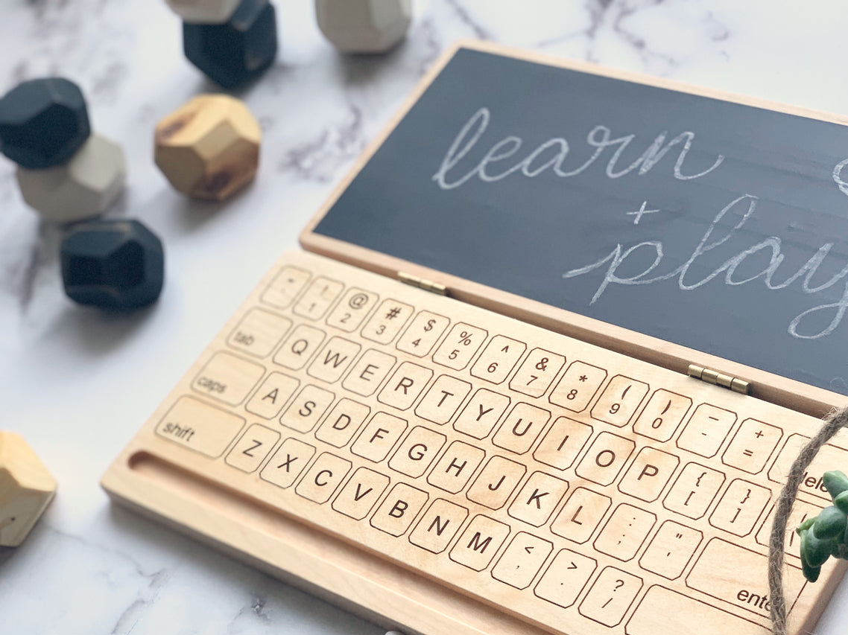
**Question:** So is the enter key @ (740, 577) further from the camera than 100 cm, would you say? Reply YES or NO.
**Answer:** NO

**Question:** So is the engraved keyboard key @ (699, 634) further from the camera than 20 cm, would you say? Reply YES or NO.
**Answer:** YES

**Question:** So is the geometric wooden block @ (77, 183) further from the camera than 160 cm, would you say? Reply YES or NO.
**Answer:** NO

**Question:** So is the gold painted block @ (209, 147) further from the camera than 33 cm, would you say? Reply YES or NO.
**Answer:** YES

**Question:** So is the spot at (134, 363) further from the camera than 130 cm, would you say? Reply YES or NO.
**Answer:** NO

